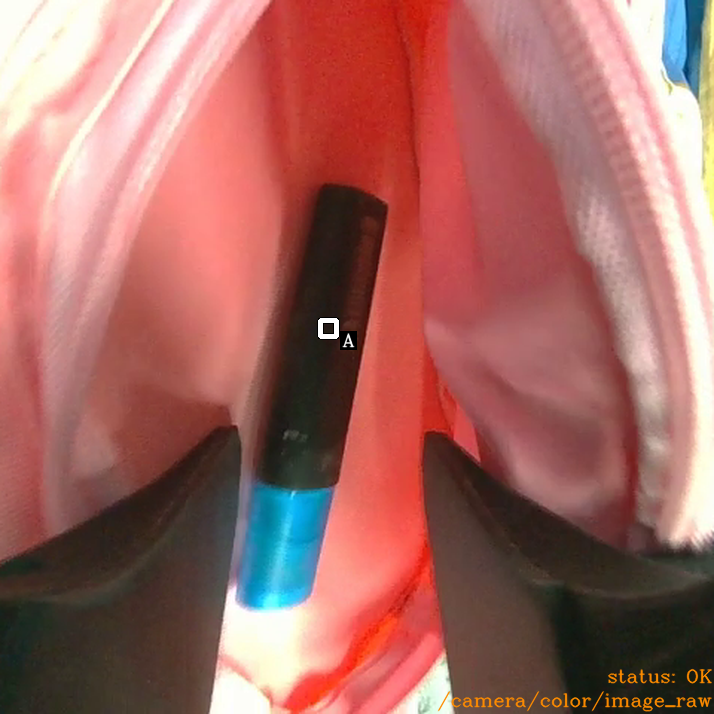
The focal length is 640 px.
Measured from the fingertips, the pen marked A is 2.7 cm away.
